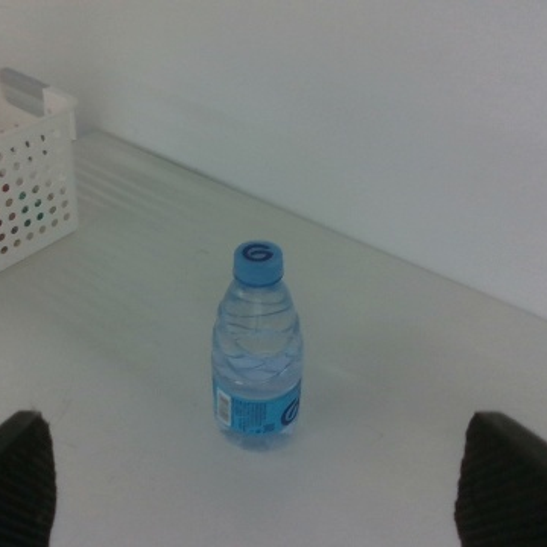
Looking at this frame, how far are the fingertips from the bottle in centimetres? 33.7
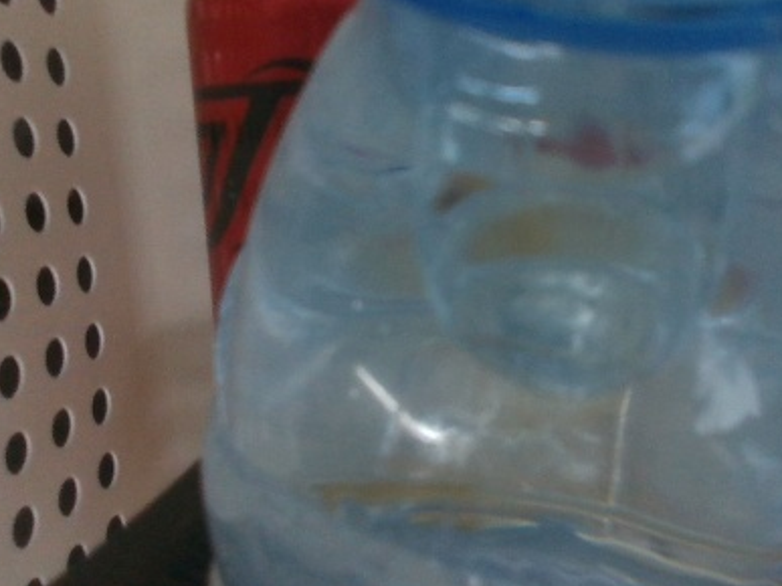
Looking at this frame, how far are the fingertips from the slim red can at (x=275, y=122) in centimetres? 12.9
